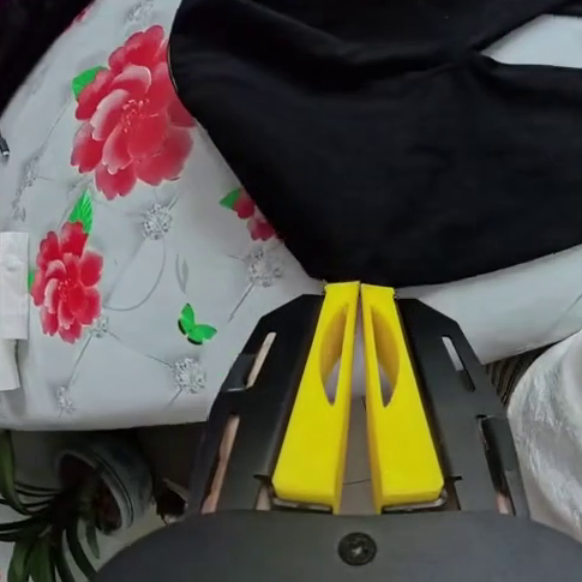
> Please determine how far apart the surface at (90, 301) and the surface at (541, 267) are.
442 mm.
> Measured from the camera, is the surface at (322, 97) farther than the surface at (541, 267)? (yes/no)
Yes.
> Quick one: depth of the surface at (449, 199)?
244 mm.
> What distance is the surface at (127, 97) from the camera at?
327 mm.
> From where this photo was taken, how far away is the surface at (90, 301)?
342 mm.
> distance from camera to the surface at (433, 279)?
249 mm.
